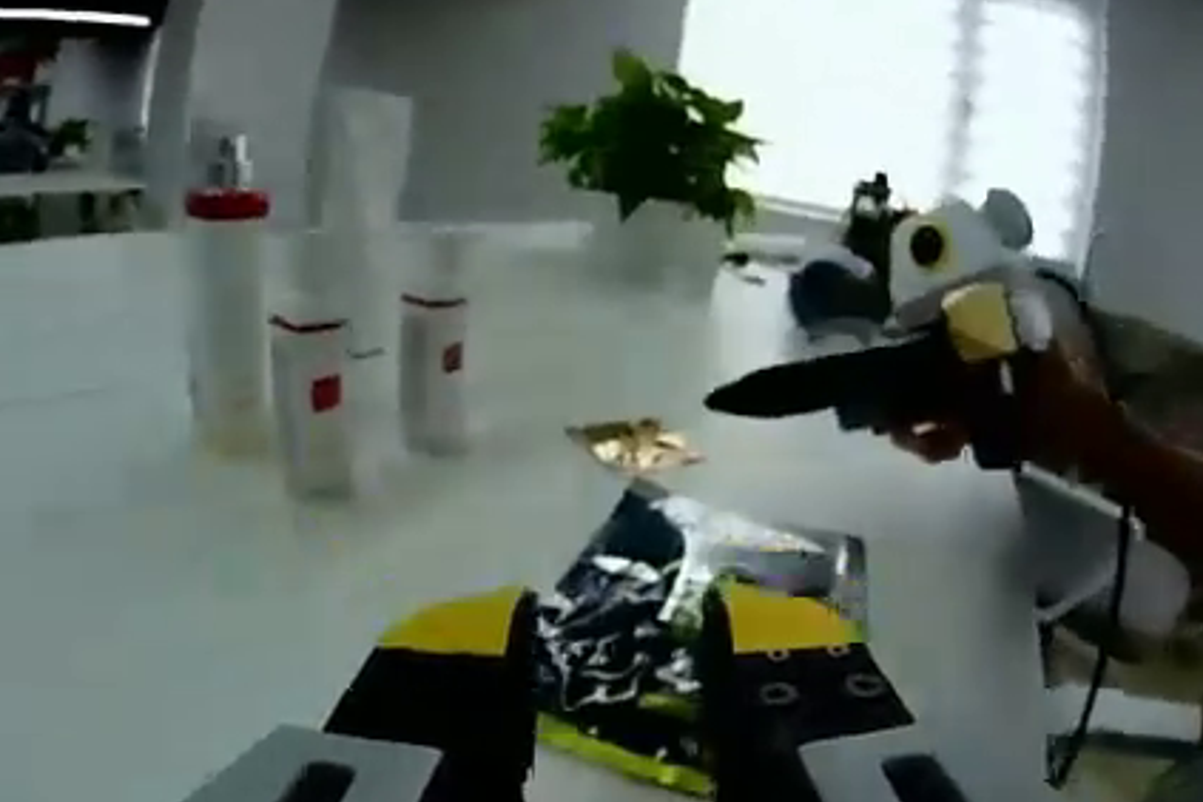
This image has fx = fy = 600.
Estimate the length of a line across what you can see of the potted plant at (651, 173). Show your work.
Physical size ≈ 38.6 cm
Edge pixels: (543, 122), (746, 219)
Size in pixels = √((746 - 543)² + (219 - 122)²) = 225 px
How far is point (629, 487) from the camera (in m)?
0.297
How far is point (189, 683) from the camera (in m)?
0.123
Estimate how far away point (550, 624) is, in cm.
19.0
